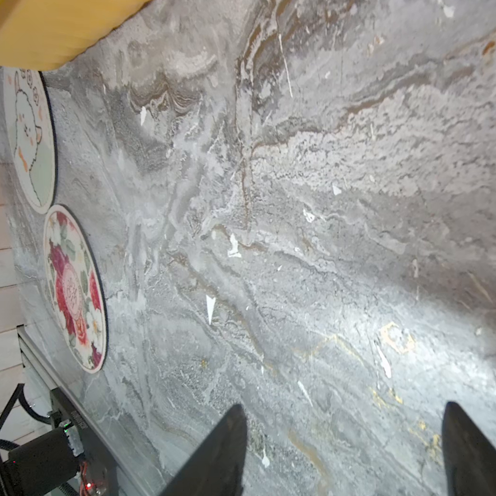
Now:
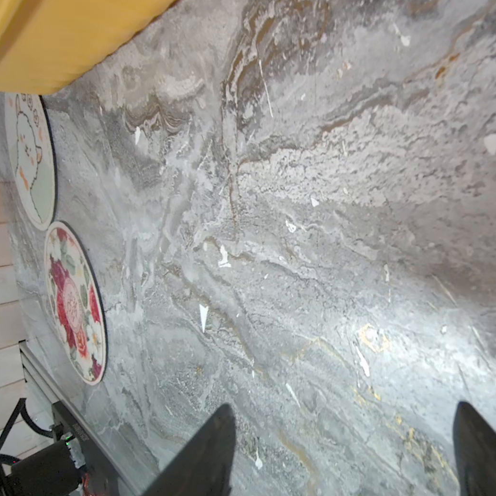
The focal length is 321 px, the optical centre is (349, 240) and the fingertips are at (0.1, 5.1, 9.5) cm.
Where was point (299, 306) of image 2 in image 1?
[315, 301]
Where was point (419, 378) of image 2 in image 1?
[447, 382]
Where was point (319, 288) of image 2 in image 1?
[338, 282]
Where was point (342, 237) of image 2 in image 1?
[366, 228]
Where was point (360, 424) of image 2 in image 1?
[378, 427]
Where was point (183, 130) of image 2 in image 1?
[193, 111]
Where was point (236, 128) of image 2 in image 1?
[252, 108]
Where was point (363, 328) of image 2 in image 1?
[386, 327]
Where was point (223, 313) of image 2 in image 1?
[231, 305]
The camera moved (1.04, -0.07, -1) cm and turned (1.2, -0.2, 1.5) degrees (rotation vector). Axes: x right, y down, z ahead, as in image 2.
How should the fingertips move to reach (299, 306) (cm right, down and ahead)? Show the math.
Match in image 1: (315, 301)
Lens distortion: small
Corrected for the turn = (315, 301) rotated by (-1.2, 0.2, -1.5) degrees = (318, 309)
Shift in x = 318 - 299 = 19 px
Pixels from centre = 318 - 349 = -31 px
Depth = (focal length * move right - pixels from centre * move ahead) / shift = (321 * 1.04 - (-31) * (-1)) / 19 = (333.84 - 31) / 19 = 302.84 / 19 = 15.9 cm
Right of the camera: about -2.5 cm
Down from the camera: about 3.1 cm
From the fingertips = (right, down, depth) - fingertips = (-2.5, 3.1, 15.9) - (0.1, 5.1, 9.5) = (-2.6, -2.0, 6.4) cm
Between the fingers? no
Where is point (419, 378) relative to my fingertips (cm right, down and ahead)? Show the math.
Match in image 1: (447, 382)
Lens distortion: small
Corrected for the turn = (447, 382) rotated by (-1.2, 0.2, -1.5) degrees = (453, 388)
Shift in x = 453 - 419 = 34 px
Pixels from centre = 453 - 349 = 104 px
Depth = (focal length * move right - pixels from centre * move ahead) / shift = (321 * 1.04 - 104 * (-1)) / 34 = (333.84 - (-104)) / 34 = 437.84 / 34 = 12.9 cm
Right of the camera: about 2.8 cm
Down from the camera: about 5.2 cm
From the fingertips = (right, down, depth) - fingertips = (2.8, 5.2, 12.9) - (0.1, 5.1, 9.5) = (2.7, 0.1, 3.4) cm
Between the fingers? no
